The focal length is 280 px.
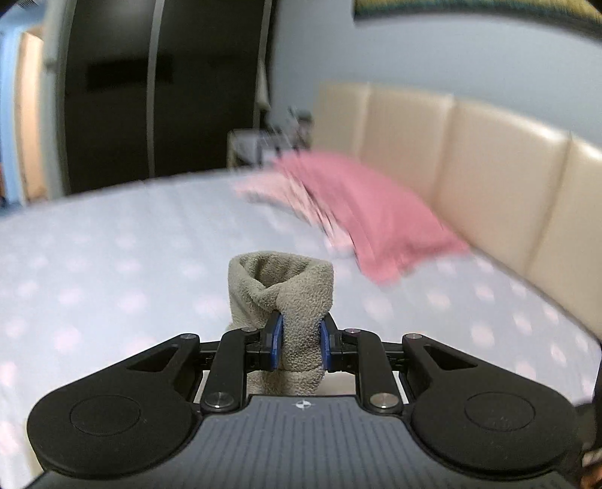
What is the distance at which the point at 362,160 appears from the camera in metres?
1.31

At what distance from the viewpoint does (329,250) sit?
78.7cm

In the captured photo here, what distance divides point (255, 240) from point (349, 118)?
0.91 meters

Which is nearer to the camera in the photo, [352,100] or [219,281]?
[219,281]

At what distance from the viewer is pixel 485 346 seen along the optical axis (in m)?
0.48

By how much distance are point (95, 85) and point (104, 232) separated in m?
1.53

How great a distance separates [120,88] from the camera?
1458 mm

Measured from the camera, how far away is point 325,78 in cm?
152.6

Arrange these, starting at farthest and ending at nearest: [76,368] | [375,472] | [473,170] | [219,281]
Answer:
[473,170]
[219,281]
[76,368]
[375,472]

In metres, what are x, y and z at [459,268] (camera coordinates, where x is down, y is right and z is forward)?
(0.049, 0.474, 0.756)

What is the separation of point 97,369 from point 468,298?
825mm

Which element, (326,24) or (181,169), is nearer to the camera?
(326,24)

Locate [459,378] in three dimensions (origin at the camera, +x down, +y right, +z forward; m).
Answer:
(0.034, 0.043, 0.062)

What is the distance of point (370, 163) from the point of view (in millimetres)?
1272

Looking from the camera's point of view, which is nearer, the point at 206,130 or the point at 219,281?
the point at 219,281

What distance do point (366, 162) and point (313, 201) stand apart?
503mm

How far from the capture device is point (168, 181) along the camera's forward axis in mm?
1227

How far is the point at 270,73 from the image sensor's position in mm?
2041

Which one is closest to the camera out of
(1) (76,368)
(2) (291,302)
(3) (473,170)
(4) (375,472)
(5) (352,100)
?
(4) (375,472)

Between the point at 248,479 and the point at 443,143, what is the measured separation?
3.704 ft

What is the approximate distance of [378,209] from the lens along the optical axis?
76.7cm

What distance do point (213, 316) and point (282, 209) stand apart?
0.59m

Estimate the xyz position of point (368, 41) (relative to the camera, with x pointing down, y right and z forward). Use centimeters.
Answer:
(-112.5, 35.4, 115.8)
